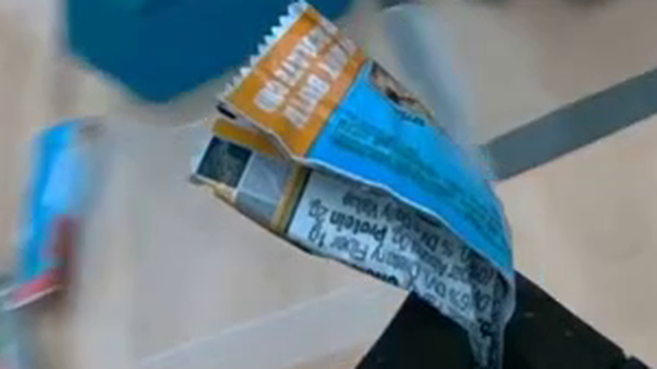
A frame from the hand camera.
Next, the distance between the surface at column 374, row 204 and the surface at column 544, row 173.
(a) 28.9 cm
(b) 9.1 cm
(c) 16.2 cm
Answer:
(a)
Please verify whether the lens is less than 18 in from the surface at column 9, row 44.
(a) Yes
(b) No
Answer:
(b)
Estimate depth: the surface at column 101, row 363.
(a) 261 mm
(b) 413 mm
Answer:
(b)
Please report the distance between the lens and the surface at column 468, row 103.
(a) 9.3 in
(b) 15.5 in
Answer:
(b)
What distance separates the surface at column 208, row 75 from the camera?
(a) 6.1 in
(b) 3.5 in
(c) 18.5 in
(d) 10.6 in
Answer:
(c)
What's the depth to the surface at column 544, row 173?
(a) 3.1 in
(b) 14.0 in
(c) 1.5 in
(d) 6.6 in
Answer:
(b)
